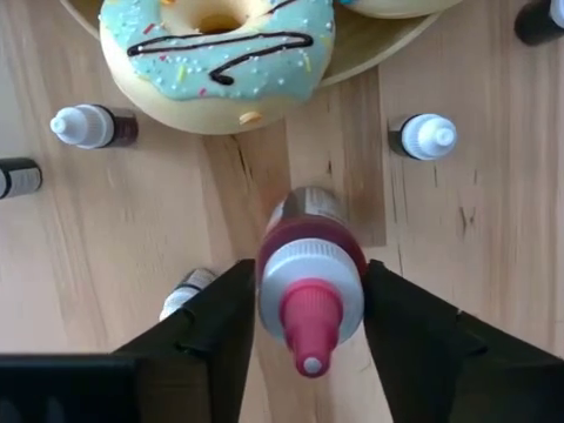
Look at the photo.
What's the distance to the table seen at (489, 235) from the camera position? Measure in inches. about 7.2 inches
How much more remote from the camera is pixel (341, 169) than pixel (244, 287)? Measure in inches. about 3.8 inches
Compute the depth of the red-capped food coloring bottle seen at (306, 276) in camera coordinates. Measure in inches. about 3.5 inches
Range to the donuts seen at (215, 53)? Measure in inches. about 4.6 inches
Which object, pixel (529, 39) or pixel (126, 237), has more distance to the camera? pixel (126, 237)
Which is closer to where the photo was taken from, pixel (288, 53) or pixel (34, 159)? pixel (288, 53)
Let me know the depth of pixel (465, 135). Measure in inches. about 6.9 inches
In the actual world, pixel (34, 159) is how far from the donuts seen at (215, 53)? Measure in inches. about 5.0 inches
